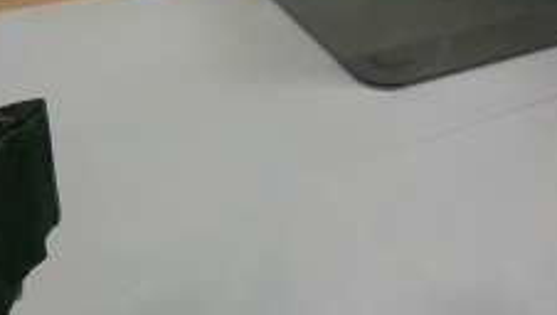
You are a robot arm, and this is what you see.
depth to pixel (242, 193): 0.235m
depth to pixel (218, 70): 0.311m
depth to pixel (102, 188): 0.238m
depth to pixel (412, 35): 0.273m
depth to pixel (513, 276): 0.201m
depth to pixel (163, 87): 0.297m
